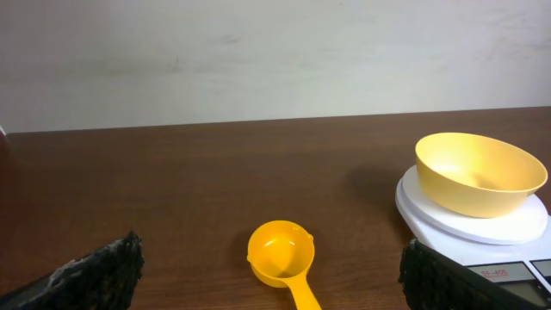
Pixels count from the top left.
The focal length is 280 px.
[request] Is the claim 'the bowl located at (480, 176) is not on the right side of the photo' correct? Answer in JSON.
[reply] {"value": "no"}
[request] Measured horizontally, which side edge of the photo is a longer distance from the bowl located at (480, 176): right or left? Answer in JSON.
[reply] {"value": "left"}
